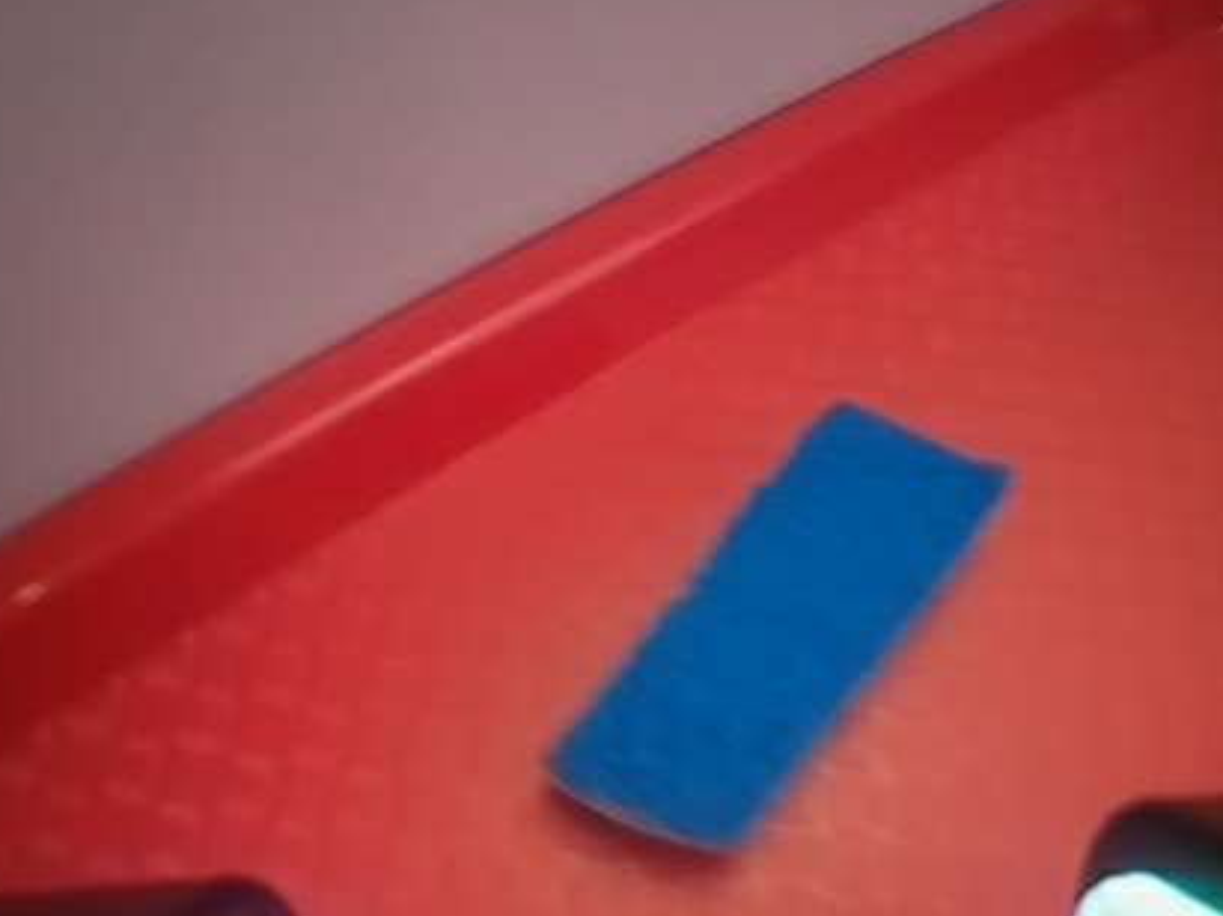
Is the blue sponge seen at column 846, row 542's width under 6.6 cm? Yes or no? Yes
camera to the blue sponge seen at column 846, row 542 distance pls 15.6 cm
